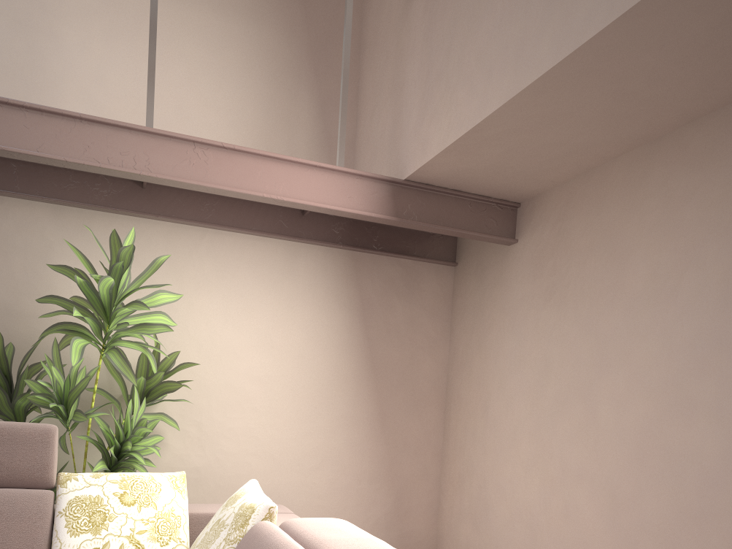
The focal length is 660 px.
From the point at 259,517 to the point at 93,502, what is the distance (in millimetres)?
786

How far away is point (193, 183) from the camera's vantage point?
10.4 feet

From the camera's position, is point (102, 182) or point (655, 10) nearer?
point (655, 10)

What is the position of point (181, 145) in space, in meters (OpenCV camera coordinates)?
(-0.81, -0.54, 3.20)

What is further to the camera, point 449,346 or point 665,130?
point 449,346

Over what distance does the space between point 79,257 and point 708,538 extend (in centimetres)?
277

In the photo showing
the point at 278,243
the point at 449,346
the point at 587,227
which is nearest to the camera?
the point at 587,227

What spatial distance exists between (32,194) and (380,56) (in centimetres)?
199

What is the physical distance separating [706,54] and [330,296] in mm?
2356

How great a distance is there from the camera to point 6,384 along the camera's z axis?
3050 mm

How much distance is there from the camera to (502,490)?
135 inches

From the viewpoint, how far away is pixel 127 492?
2.55 m

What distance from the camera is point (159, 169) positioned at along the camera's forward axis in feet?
10.3

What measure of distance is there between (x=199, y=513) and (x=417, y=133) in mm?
2047

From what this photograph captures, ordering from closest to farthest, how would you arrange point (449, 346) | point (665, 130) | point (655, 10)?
point (655, 10) → point (665, 130) → point (449, 346)

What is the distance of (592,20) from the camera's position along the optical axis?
7.29 feet

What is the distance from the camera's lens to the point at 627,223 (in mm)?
2904

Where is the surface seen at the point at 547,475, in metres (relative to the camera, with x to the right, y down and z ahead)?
(0.89, 0.95, 3.08)

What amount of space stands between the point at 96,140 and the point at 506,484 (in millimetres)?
2521

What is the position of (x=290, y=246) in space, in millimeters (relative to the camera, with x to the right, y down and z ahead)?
(-435, -150, 4036)

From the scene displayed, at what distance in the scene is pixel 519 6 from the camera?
105 inches

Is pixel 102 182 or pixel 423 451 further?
pixel 423 451

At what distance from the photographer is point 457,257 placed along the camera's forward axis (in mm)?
4370
